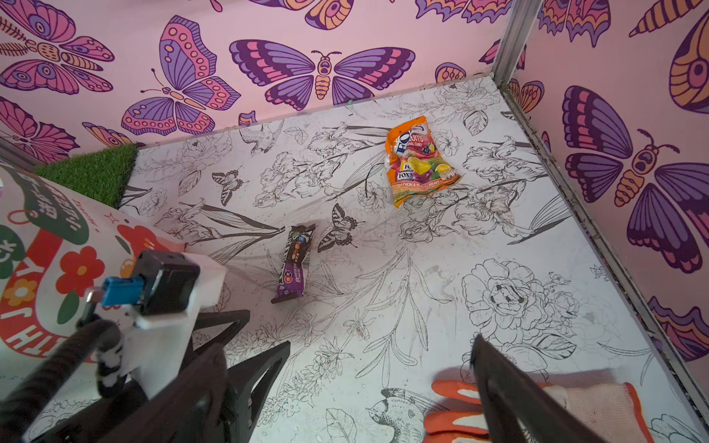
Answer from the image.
the purple packet at x=291, y=282 camera depth: 14.4 inches.
the purple packet at x=291, y=282 left-right offset: Left 3.4 inches.
